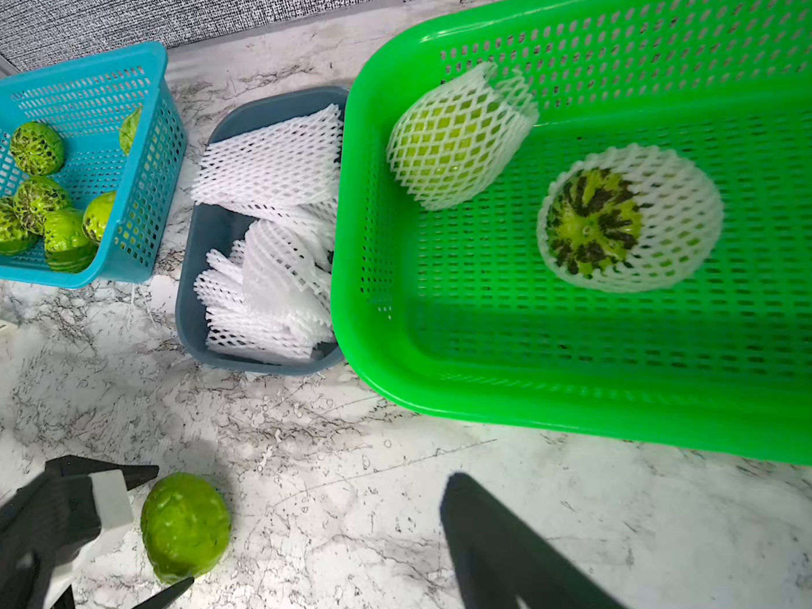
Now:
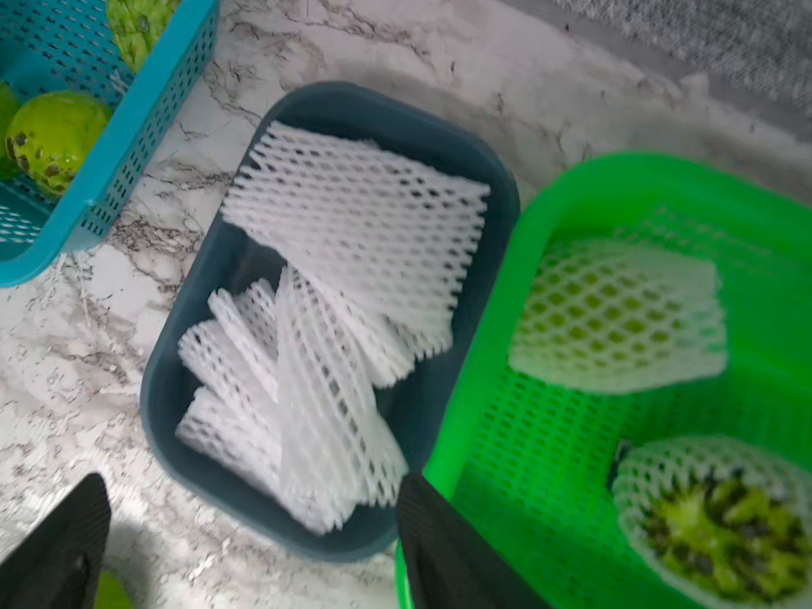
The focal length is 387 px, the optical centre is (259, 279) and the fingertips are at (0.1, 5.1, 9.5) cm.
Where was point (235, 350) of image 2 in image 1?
[226, 276]
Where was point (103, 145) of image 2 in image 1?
[118, 194]
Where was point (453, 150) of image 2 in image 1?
[316, 101]
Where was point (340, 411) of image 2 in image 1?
[289, 271]
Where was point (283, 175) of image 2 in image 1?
[218, 164]
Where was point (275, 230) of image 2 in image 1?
[219, 191]
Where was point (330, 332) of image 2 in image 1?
[272, 233]
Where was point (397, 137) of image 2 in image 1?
[285, 114]
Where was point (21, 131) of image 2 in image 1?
[87, 217]
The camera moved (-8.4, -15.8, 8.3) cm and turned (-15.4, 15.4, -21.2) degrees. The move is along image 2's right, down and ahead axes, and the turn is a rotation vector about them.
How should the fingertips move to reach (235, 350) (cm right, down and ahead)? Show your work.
In image 1: (226, 276)
Lens distortion: small
Corrected for the turn = (226, 276) rotated by (15.4, -15.4, 21.2) degrees = (138, 134)
Shift in y = 134 − 350 = -216 px
Pixels from centre = 134 − 279 = -145 px
Depth = (focal length × move down − pixels from centre × move ahead) / shift = (387 × (-15.8) − (-145) × 8.3) / (-216) = (-6114.6 − (-1203.5)) / (-216) = -4911.1 / (-216) = 22.7 cm
Right of the camera ≈ -1.4 cm
Down from the camera ≈ 3.9 cm
Offset = (right, down, depth) − fingertips = (-1.4, 3.9, 22.7) − (0.1, 5.1, 9.5) = (-1.5, -1.2, 13.2) cm
Is that point where the fingertips would close? no
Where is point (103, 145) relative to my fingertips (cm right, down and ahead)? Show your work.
In image 1: (118, 194)
Lens distortion: small
Corrected for the turn = (118, 194) rotated by (15.4, -15.4, 21.2) degrees = (34, -30)
Shift in y = -30 − 145 = -175 px
Pixels from centre = -30 − 279 = -309 px
Depth = (focal length × move down − pixels from centre × move ahead) / shift = (387 × (-15.8) − (-309) × 8.3) / (-175) = (-6114.6 − (-2564.7)) / (-175) = -3549.9 / (-175) = 20.3 cm
Right of the camera ≈ -8.2 cm
Down from the camera ≈ -6.5 cm
Offset = (right, down, depth) − fingertips = (-8.2, -6.5, 20.3) − (0.1, 5.1, 9.5) = (-8.3, -11.6, 10.8) cm
Is that point where the fingertips would close? no
